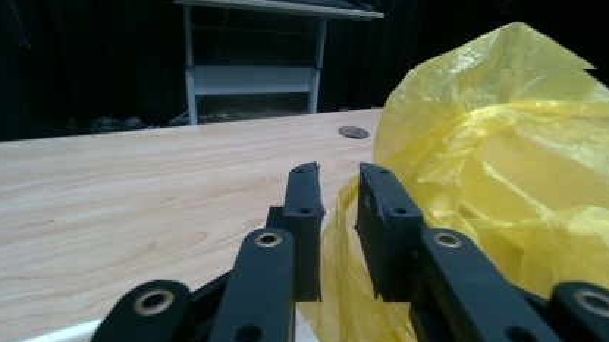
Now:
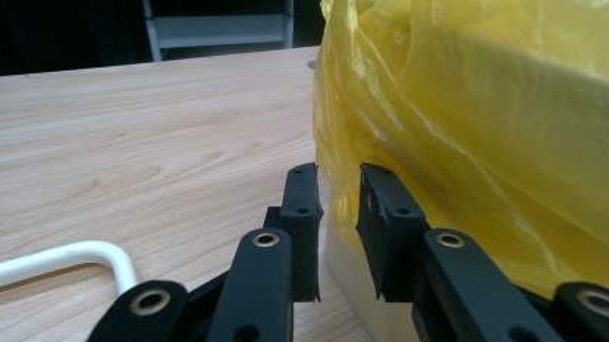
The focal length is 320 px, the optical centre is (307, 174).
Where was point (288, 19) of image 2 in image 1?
[315, 72]
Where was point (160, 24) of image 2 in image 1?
[198, 72]
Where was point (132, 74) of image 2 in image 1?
[182, 136]
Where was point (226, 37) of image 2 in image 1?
[257, 87]
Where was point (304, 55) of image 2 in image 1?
[334, 120]
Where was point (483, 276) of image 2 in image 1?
on the gripper
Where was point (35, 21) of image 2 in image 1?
[90, 69]
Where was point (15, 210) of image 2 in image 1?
[84, 269]
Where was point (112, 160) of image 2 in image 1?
[165, 223]
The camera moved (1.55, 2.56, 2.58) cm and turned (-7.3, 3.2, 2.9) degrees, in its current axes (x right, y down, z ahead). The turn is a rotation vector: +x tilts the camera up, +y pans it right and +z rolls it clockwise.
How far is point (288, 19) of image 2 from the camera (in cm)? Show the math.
Match in image 1: (315, 72)
Lens distortion: small
Corrected for the turn = (315, 72) rotated by (7.3, -3.2, -2.9) degrees = (291, 25)
Parallax in y = 25 - 19 = 6 px, too small to triangulate
Depth by eye: about 180.7 cm
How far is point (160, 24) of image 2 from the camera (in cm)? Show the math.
Match in image 1: (198, 72)
Lens distortion: small
Corrected for the turn = (198, 72) rotated by (7.3, -3.2, -2.9) degrees = (165, 29)
Parallax in x = 165 - 160 = 5 px, too small to triangulate
Depth by eye: about 157.2 cm
